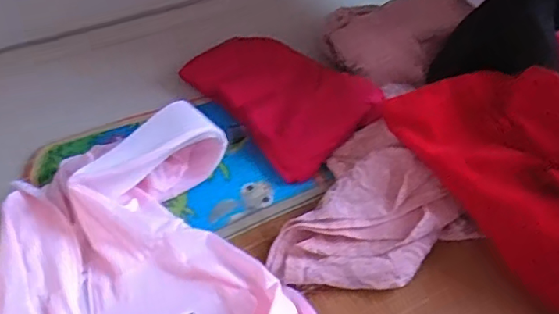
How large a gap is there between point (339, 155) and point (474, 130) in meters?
0.152

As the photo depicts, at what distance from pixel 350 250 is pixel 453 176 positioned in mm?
133

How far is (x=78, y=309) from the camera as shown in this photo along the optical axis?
0.527 meters

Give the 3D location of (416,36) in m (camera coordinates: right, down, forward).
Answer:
(0.180, -0.158, 0.728)

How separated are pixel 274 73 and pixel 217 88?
0.251 ft

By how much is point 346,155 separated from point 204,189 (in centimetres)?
16.9

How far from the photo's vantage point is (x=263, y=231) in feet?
1.959

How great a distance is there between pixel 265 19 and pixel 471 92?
0.422m

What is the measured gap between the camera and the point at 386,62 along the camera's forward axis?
2.257 feet

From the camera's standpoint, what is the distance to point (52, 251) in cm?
55.4

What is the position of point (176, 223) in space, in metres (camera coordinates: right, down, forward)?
(-0.106, 0.069, 0.570)

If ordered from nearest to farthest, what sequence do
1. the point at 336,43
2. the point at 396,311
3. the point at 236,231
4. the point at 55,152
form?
1. the point at 396,311
2. the point at 236,231
3. the point at 55,152
4. the point at 336,43

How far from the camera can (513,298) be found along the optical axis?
22.05 inches

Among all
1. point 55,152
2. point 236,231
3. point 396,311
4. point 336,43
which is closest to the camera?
point 396,311

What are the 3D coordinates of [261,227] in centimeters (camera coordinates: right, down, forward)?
(-2.0, 7.6, 59.8)

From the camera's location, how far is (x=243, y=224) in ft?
1.969

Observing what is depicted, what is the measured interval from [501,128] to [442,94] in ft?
0.264

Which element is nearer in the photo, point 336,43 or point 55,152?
point 55,152

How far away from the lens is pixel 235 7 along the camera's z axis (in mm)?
934

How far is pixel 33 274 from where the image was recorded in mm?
538

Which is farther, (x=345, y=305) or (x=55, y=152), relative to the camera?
(x=55, y=152)

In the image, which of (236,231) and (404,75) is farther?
(404,75)

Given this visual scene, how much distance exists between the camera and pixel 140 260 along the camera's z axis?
56.8cm
